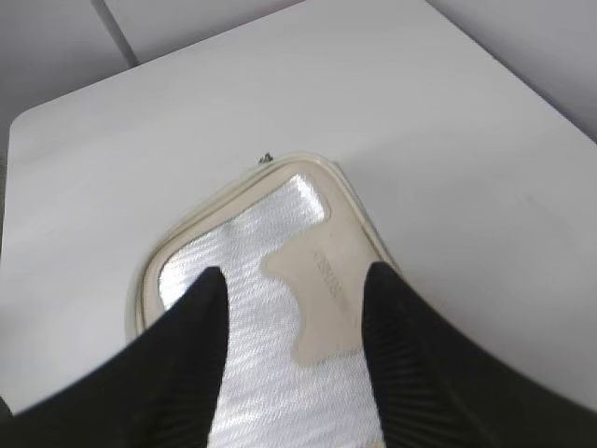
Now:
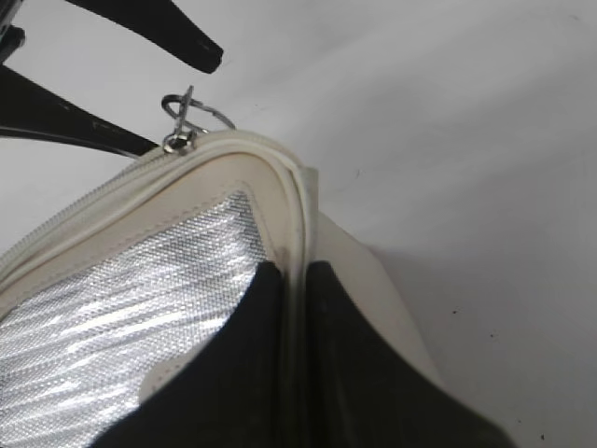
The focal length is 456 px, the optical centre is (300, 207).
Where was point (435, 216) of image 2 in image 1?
[382, 225]
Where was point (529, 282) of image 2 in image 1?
[438, 252]
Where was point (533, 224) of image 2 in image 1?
[436, 223]
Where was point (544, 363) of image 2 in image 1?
[452, 291]
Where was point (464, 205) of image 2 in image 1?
[398, 218]
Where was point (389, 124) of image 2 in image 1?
[348, 180]
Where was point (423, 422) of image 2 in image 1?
on the gripper
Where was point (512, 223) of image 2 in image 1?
[425, 224]
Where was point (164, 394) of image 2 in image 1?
on the gripper
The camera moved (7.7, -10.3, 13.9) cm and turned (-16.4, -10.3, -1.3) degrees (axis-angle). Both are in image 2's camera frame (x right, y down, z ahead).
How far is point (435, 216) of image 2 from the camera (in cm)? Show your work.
Same point in image 1: (382, 225)
Lens distortion: small
Corrected for the turn = (382, 225) rotated by (16.4, 10.3, 1.3) degrees = (476, 92)
Parallax in y = 92 - 216 = -124 px
Pixels from centre = 92 - 207 = -115 px
Depth = (focal length · move down - pixels from centre · move ahead) / parallax = (456 · (-10.3) - (-115) · 13.9) / (-124) = (-4696.8 - (-1598.5)) / (-124) = -3098.3 / (-124) = 25.0 cm
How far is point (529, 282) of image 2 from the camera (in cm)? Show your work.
Same point in image 1: (438, 252)
Lens distortion: small
Corrected for the turn = (438, 252) rotated by (16.4, 10.3, 1.3) degrees = (537, 123)
Parallax in y = 123 - 282 = -159 px
Pixels from centre = 123 - 207 = -84 px
Depth = (focal length · move down - pixels from centre · move ahead) / parallax = (456 · (-10.3) - (-84) · 13.9) / (-159) = (-4696.8 - (-1167.6)) / (-159) = -3529.2 / (-159) = 22.2 cm
